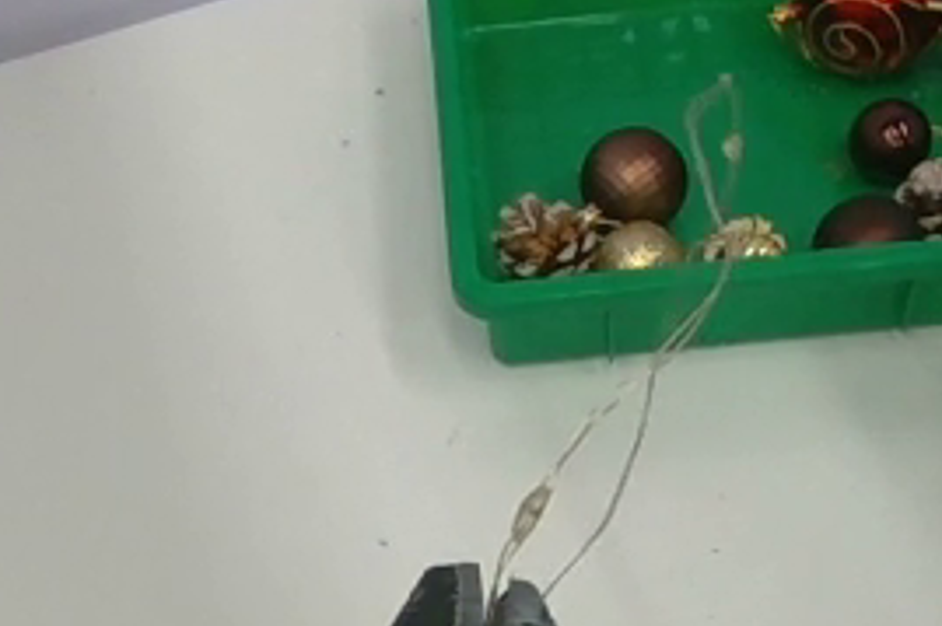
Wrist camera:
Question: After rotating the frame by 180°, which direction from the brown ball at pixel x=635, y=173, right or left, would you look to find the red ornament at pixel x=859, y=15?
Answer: Left.

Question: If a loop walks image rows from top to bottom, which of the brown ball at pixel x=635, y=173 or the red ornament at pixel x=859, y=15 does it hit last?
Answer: The brown ball.

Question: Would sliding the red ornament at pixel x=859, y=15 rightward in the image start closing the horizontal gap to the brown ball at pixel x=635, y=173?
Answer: No.

